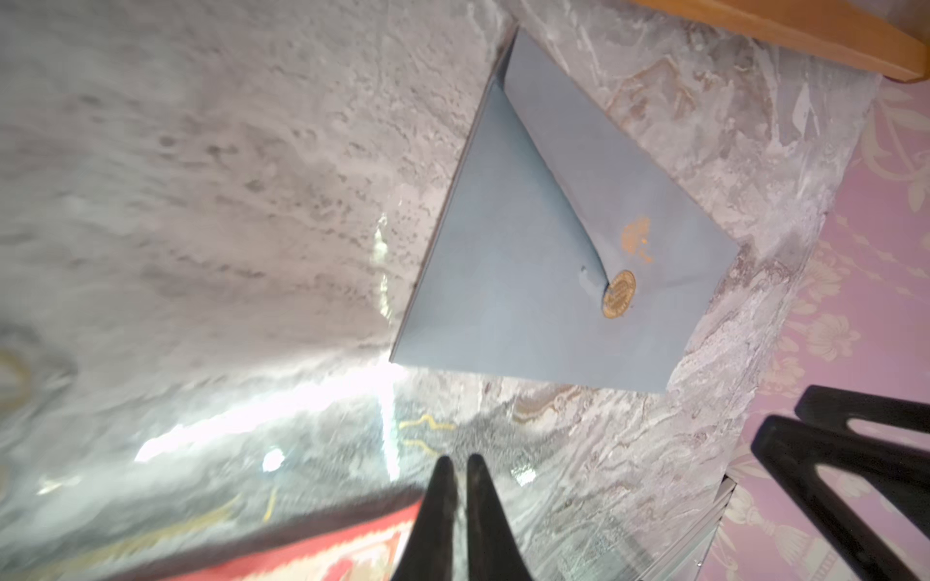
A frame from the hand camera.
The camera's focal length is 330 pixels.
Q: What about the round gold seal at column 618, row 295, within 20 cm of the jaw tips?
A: Yes
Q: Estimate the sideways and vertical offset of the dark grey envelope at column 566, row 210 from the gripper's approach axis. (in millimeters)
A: The gripper should go 44 mm to the right and 53 mm up.
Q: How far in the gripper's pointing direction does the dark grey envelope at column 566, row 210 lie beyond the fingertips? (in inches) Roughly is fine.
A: It's 3 in.
